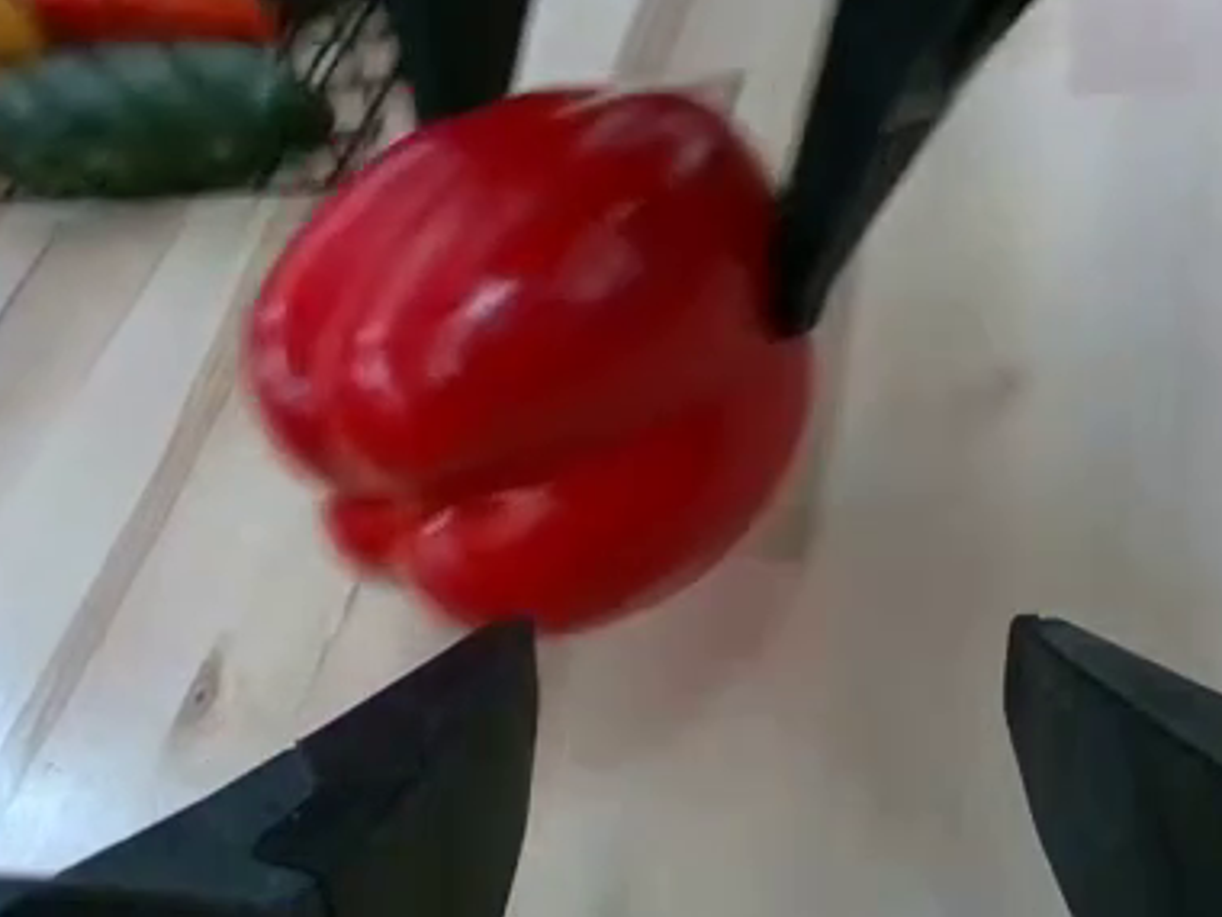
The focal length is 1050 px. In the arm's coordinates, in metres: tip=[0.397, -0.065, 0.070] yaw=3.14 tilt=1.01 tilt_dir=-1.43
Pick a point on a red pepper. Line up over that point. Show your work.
Red pepper: at (532, 387)
Where the gripper would land: (853, 870)
Gap right in the picture ≈ -0.027 m
Gap up in the picture ≈ 0.037 m
Picture right, in the arm's axes = (cos(yaw), sin(yaw)) = (cos(3.14), sin(3.14)) = (-1.000, 0.002)
Picture up, in the arm's axes = (-sin(yaw), cos(yaw)) = (-0.002, -1.000)
Move = gap right * picture right + gap up * picture up = -0.027 * (-1.000, 0.002) + 0.037 * (-0.002, -1.000) = (0.027, -0.037) m
Target = tip + move = (0.397, -0.065) + (0.027, -0.037) = (0.424, -0.102) m
Length of the move = sqrt(0.027^2 + (-0.037)^2) = 0.046 m
Lined up to begin with (within 0.02 m)? 0.046 >= 0.02, so no
